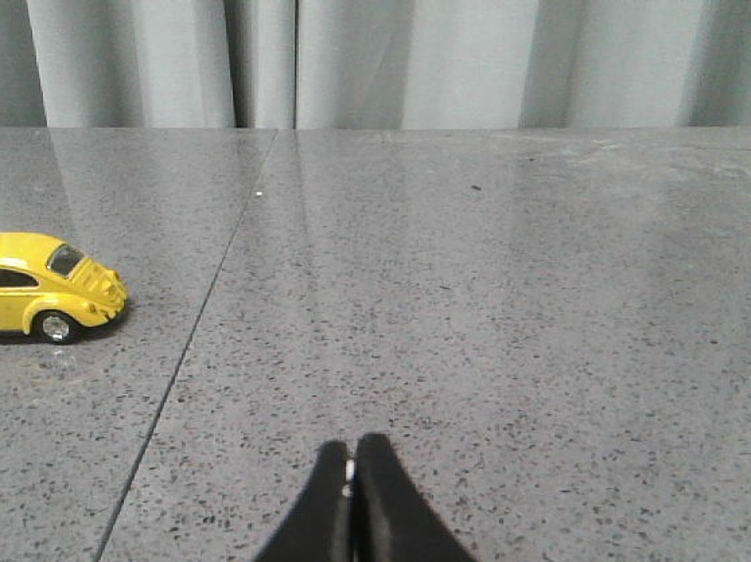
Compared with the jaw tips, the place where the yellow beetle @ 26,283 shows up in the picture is higher.
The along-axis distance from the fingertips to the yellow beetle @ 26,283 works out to 17.8 centimetres.
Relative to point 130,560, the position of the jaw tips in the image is higher.
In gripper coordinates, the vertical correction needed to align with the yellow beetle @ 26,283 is 2.2 centimetres down.
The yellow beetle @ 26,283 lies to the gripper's left.
